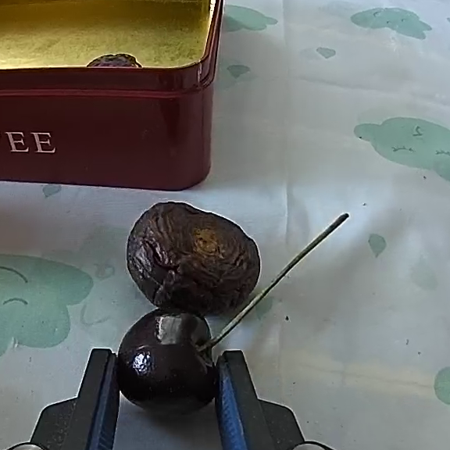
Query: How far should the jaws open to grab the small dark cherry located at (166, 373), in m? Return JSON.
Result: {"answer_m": 0.022}
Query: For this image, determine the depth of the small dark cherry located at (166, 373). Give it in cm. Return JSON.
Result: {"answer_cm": 10.9}
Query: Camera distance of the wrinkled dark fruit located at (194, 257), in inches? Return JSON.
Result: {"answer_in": 5.0}
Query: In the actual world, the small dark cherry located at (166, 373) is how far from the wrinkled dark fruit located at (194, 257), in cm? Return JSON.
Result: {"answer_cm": 3.3}
